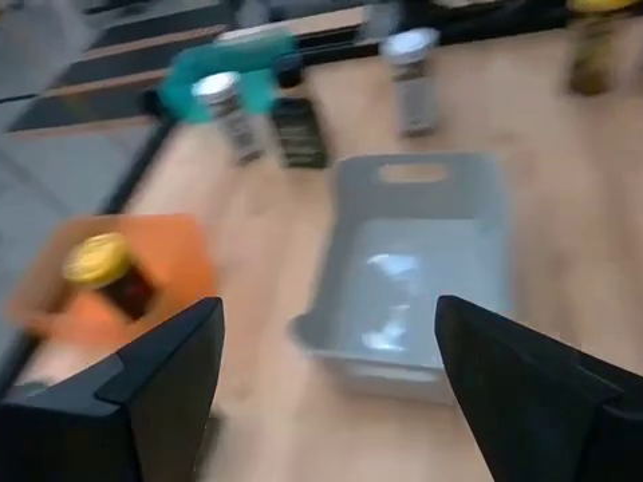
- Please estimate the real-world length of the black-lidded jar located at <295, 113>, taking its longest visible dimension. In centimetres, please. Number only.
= 12.8
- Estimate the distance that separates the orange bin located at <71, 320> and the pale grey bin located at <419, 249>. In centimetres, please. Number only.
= 32.1
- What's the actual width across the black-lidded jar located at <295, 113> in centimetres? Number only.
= 4.8
